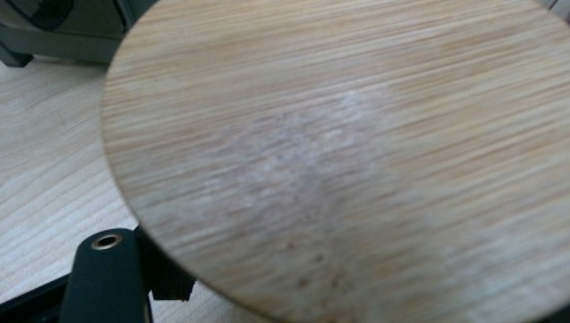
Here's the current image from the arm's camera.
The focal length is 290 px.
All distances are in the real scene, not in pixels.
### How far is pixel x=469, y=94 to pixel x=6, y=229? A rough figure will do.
22 cm.

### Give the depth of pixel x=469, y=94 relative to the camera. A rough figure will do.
6 cm.

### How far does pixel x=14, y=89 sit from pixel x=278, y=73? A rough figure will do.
25 cm.

